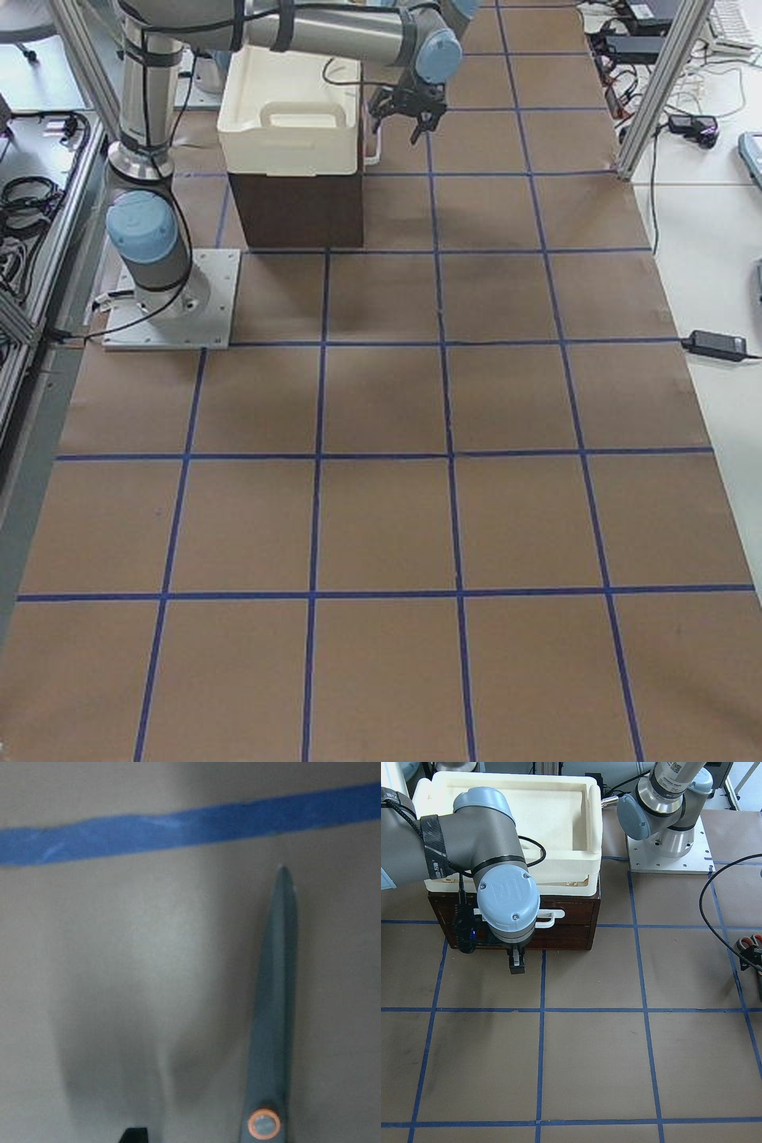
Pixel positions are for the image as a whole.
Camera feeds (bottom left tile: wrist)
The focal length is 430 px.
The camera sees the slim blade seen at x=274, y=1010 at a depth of 13.8 cm.
